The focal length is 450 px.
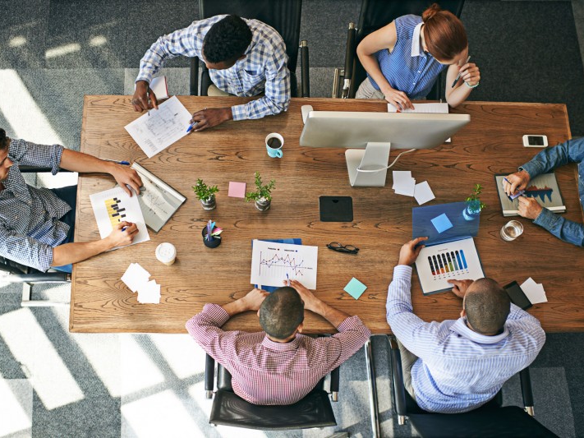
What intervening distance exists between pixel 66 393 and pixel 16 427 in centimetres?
31

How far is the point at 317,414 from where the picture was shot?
1.76 meters

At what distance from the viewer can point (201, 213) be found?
6.63 feet

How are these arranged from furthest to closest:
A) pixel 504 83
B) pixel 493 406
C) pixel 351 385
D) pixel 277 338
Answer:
pixel 504 83, pixel 351 385, pixel 493 406, pixel 277 338

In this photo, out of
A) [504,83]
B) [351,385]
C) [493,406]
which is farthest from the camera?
[504,83]

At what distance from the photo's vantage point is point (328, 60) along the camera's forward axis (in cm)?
332

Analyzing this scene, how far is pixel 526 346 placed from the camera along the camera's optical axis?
1728 mm

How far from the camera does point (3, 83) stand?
10.3 feet

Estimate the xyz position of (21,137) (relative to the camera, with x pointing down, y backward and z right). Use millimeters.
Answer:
(-528, -2973, -1754)

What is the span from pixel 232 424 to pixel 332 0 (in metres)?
3.05

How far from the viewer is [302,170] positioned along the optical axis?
2.12m

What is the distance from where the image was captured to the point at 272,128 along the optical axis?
2.19 meters

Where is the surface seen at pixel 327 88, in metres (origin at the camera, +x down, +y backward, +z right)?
(-0.94, -3.27, 0.26)

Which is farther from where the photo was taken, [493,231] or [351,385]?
[351,385]

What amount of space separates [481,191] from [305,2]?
2.13 meters

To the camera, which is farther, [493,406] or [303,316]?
[493,406]

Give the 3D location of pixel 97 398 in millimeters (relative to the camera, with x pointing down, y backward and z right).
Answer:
(1025, -2602, -1108)

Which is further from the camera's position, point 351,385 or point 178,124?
point 351,385

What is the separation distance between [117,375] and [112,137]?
4.57 feet

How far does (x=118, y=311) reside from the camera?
1879 mm

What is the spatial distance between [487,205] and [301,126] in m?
0.96

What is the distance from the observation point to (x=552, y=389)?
269 cm

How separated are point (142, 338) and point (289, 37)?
6.24 ft
